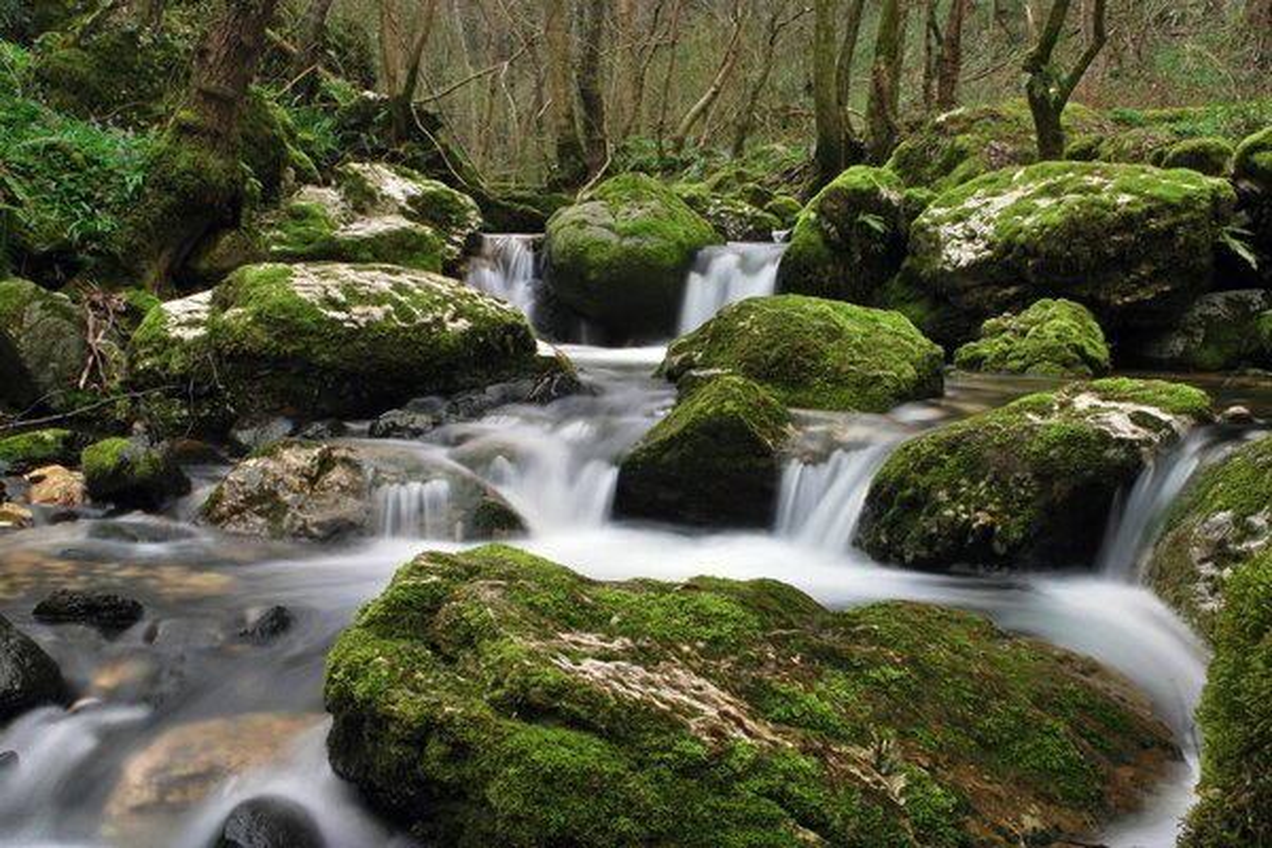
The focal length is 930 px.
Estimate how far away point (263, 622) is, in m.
4.441
